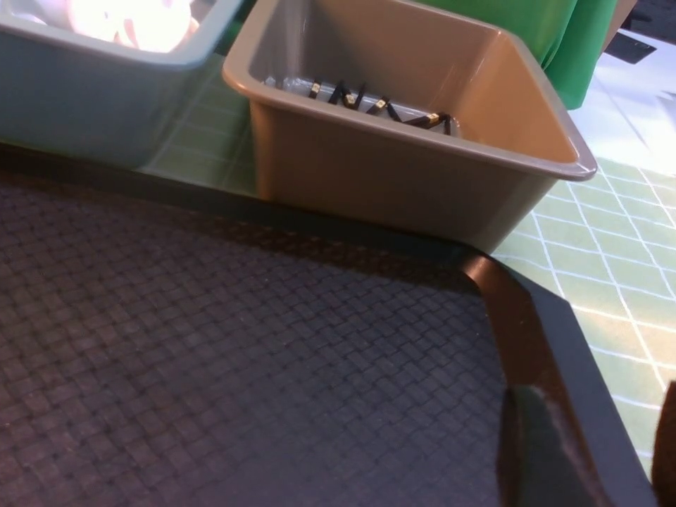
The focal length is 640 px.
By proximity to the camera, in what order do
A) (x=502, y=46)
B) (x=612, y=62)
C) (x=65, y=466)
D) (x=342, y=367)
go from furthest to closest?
(x=612, y=62) → (x=502, y=46) → (x=342, y=367) → (x=65, y=466)

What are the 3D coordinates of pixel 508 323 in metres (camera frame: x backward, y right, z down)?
(-0.361, 0.097, 0.040)

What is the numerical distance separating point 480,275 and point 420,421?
0.443ft

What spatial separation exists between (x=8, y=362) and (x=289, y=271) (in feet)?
0.485

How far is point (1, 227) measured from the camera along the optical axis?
13.75 inches

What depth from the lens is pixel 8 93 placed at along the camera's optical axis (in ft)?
1.290

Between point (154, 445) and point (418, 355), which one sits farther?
point (418, 355)

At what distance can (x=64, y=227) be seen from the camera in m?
0.360

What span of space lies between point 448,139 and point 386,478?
19.3cm

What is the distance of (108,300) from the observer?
0.321 metres

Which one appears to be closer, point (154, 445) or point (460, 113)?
point (154, 445)

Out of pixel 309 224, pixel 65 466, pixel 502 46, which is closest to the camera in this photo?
pixel 65 466

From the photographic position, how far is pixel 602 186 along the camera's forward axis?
0.585m

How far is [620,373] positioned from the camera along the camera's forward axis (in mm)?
367

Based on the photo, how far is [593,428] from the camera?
275 mm

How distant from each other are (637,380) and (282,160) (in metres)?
0.247

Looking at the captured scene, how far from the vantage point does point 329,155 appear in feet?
1.247

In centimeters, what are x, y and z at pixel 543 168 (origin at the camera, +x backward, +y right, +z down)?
(-36.0, 11.7, -4.8)

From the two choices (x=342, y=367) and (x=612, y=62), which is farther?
(x=612, y=62)

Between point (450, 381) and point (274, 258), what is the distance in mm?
125

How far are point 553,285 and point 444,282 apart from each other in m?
0.089

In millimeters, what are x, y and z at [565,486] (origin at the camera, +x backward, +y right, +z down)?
(-71, 26, 26)

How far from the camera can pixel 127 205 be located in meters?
0.390
